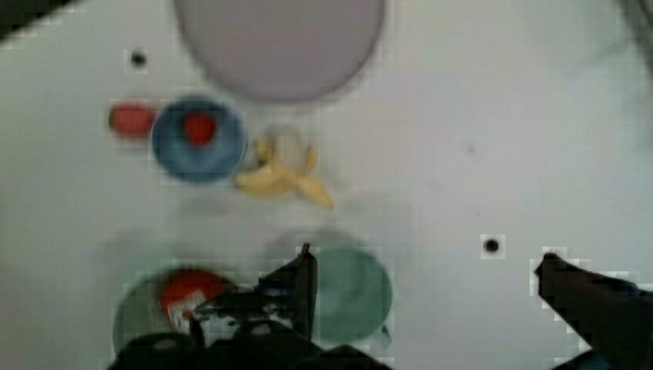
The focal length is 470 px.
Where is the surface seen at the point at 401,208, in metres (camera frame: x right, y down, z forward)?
(0.083, 0.036, 0.584)

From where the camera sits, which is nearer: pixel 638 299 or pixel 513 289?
pixel 638 299

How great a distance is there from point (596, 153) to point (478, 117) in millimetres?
150

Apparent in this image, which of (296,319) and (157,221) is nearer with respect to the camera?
(296,319)

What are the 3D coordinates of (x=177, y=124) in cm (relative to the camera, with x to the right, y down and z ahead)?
(-17.9, -6.4, 54.8)

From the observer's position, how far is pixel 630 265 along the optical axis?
1.888 feet

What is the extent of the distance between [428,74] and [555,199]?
0.216 m

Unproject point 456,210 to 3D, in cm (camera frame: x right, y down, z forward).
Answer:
(15.0, 3.7, 58.1)

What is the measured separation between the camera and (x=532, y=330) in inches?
22.59

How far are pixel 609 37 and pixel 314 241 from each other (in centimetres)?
44.0

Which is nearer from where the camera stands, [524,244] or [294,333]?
[294,333]

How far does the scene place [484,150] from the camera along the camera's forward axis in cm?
58.2

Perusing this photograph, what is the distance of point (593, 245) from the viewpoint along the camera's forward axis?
1.892 ft

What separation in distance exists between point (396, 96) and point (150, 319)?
1.326 ft

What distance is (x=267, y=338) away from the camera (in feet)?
0.323

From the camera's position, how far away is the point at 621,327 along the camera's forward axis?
12.4 cm

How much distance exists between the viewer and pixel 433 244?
58.2 centimetres

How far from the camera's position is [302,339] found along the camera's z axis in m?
0.100

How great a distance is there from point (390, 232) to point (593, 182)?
0.832ft

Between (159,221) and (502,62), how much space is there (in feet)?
1.521

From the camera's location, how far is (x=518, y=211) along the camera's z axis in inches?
22.85
